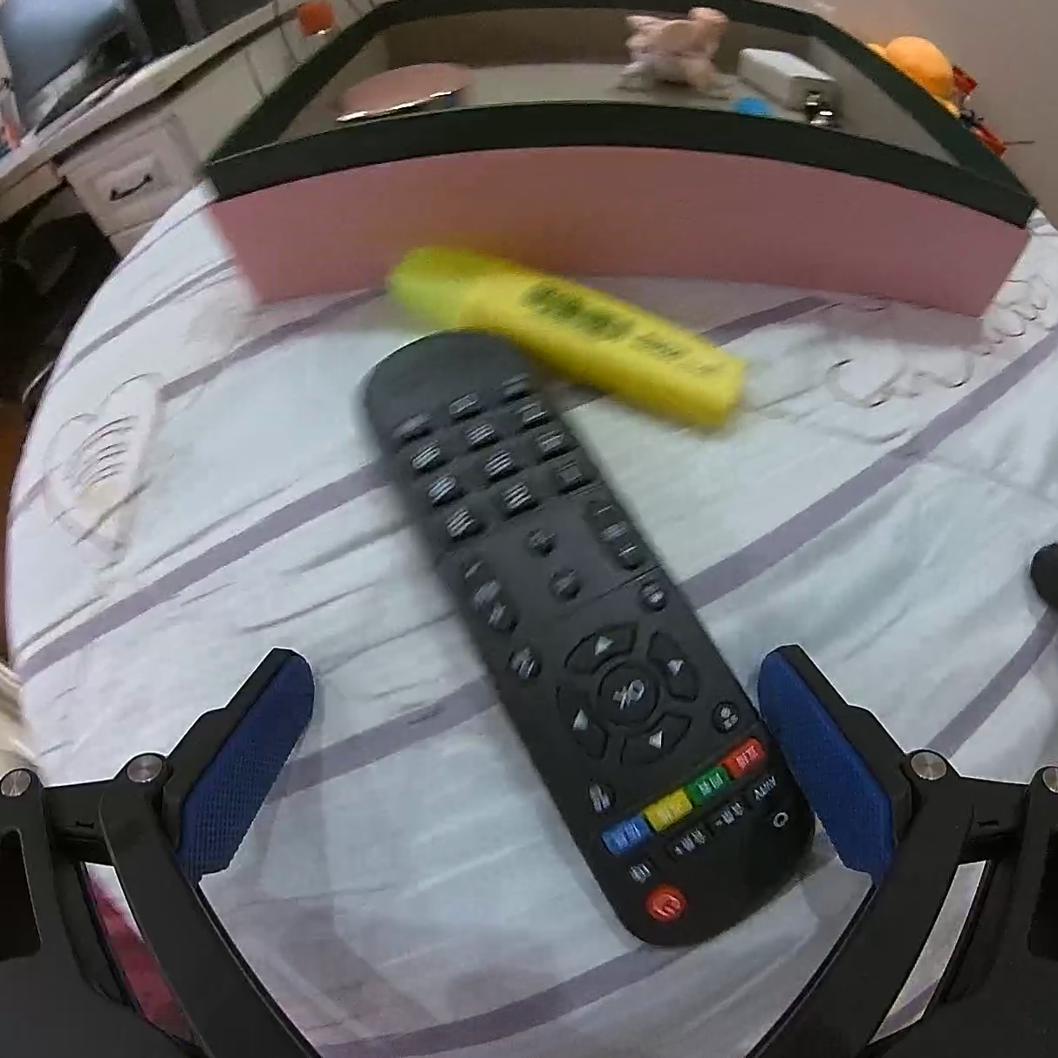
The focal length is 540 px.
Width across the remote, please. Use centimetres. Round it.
4cm
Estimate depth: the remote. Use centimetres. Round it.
10cm
